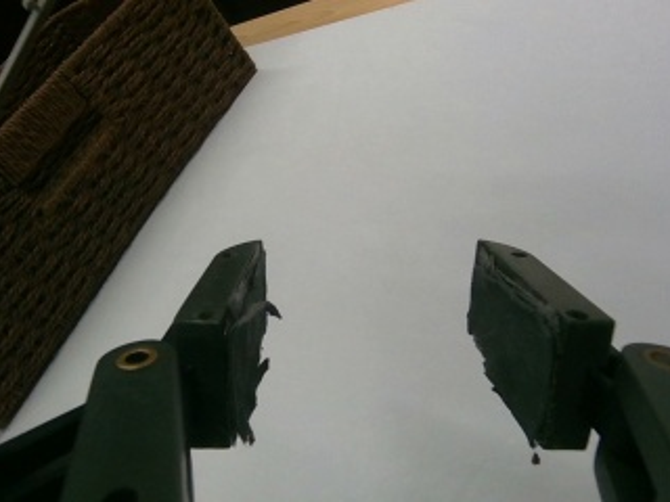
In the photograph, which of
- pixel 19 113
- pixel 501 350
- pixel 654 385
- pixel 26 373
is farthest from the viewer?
pixel 26 373

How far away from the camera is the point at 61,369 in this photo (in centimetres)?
32.2

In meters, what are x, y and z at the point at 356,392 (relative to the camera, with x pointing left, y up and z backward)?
(-0.010, -0.062, -0.199)

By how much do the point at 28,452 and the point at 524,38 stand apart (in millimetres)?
306

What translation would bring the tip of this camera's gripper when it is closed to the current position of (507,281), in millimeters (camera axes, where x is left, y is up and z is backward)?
(-27, 0, 22)

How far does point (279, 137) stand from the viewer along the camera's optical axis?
0.351 meters

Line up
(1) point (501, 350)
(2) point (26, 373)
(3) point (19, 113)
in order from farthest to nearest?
(2) point (26, 373), (3) point (19, 113), (1) point (501, 350)

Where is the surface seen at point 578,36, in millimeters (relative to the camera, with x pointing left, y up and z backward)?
(-136, 119, -253)

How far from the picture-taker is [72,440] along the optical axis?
65 mm

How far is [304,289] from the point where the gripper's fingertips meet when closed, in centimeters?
13.9

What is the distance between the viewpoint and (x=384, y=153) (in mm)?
279

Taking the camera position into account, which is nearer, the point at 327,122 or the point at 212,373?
the point at 212,373

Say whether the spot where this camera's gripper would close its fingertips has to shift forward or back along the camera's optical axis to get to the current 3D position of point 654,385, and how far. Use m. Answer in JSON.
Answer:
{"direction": "back", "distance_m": 0.050}

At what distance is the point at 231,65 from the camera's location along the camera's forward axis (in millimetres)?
417

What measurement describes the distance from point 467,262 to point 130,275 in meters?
0.258

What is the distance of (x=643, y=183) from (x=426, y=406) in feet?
0.421

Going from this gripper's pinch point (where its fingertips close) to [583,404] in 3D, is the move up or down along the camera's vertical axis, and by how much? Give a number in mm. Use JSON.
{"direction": "down", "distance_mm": 19}

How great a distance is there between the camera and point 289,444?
20.1 centimetres

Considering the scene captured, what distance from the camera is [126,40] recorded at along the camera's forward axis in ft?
1.124

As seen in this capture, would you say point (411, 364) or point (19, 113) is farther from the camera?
point (19, 113)

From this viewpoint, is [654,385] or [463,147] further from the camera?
[463,147]

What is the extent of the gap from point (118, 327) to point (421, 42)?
0.969 feet

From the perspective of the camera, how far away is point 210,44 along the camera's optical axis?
0.398 m

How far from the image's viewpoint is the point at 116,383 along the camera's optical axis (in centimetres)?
6.3

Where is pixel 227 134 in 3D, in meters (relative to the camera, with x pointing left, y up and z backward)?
(0.094, 0.101, -0.395)

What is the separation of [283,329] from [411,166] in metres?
0.116

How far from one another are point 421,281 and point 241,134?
23.4cm
